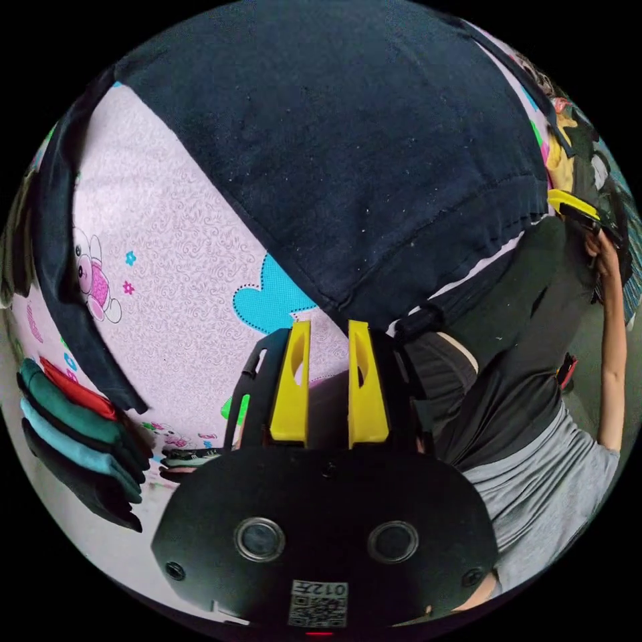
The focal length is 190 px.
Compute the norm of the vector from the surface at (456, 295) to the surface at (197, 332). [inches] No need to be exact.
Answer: The distance from the surface at (456, 295) to the surface at (197, 332) is 13 inches.
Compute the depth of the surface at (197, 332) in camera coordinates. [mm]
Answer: From the lens, the surface at (197, 332) is about 207 millimetres away.
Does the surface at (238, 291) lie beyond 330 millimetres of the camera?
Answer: No
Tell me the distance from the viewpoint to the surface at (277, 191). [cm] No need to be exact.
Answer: The estimated depth of the surface at (277, 191) from the camera is 14 centimetres.
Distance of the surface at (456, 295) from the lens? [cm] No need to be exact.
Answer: Seen from the camera, the surface at (456, 295) lies at a depth of 21 centimetres.
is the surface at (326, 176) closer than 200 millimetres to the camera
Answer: Yes
